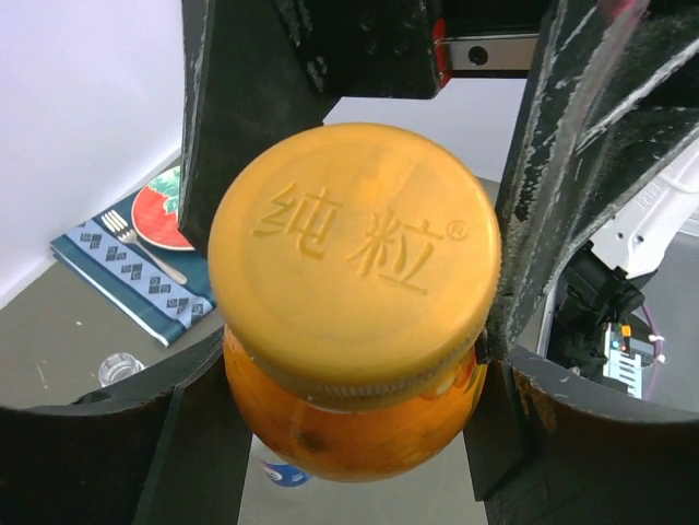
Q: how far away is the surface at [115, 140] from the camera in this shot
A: The surface at [115, 140] sits about 73.1 centimetres away.
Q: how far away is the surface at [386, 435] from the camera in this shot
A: The surface at [386, 435] sits about 7.6 centimetres away.
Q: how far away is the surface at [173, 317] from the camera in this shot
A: The surface at [173, 317] sits about 58.7 centimetres away.
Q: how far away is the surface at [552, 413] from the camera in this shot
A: The surface at [552, 413] sits about 7.2 centimetres away.
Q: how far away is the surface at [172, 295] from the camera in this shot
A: The surface at [172, 295] sits about 61.2 centimetres away.
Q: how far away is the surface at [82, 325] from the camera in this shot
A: The surface at [82, 325] sits about 58.4 centimetres away.
